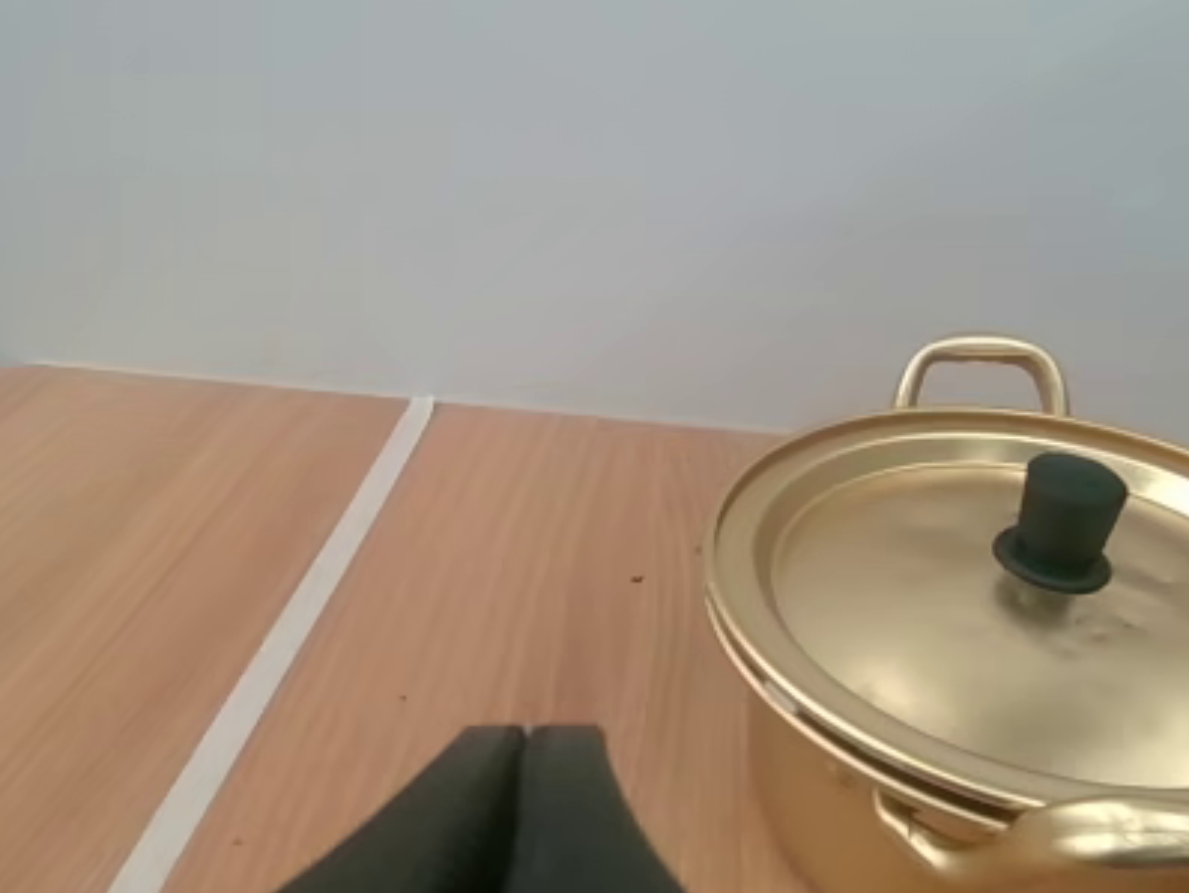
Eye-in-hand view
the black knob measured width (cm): 2.2
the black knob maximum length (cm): 3.2
